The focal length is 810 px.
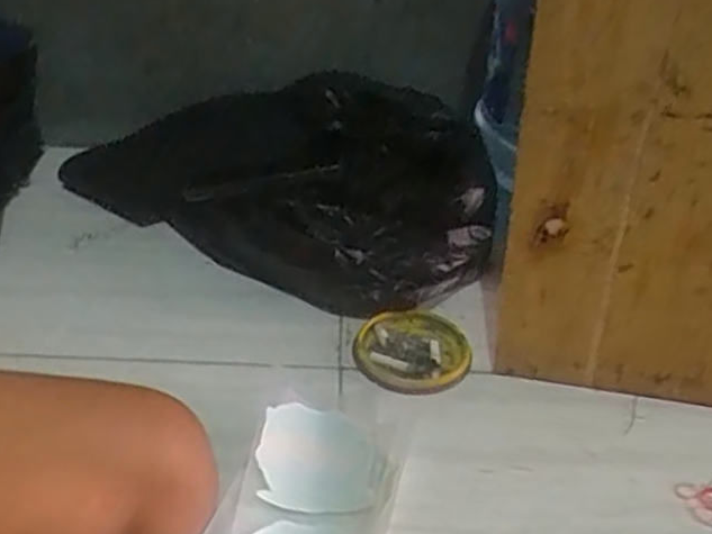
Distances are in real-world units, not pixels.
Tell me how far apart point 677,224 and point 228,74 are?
52.6cm

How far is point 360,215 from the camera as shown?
30.08 inches

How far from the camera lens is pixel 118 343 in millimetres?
708

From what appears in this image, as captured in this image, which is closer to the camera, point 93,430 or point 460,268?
point 93,430

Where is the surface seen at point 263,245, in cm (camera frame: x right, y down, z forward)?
(-9.1, -2.1, 79.7)

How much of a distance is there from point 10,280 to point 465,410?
46.2 cm

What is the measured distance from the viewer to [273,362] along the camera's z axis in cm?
70.0

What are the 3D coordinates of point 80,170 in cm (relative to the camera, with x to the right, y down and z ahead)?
(-32.5, -11.4, 95.1)

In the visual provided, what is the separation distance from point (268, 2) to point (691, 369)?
61.7 centimetres

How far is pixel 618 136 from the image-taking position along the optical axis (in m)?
0.633

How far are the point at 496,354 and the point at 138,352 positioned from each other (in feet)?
1.016

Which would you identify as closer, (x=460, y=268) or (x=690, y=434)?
(x=690, y=434)

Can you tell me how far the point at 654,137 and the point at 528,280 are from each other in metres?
0.149

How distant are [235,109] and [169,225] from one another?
16.1 cm

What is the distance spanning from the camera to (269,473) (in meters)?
0.567

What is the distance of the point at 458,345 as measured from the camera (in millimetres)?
719

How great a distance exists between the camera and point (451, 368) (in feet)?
2.280

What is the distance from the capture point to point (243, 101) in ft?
3.043

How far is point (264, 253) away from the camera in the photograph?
79.7 centimetres

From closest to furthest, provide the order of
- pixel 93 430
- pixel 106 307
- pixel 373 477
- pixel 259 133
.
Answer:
pixel 93 430, pixel 373 477, pixel 106 307, pixel 259 133

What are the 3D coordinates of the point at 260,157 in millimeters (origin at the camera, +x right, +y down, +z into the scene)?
(-105, -119, 882)

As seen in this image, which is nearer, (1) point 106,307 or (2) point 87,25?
(1) point 106,307

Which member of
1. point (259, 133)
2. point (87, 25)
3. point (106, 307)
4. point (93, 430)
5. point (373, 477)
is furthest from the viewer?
point (87, 25)
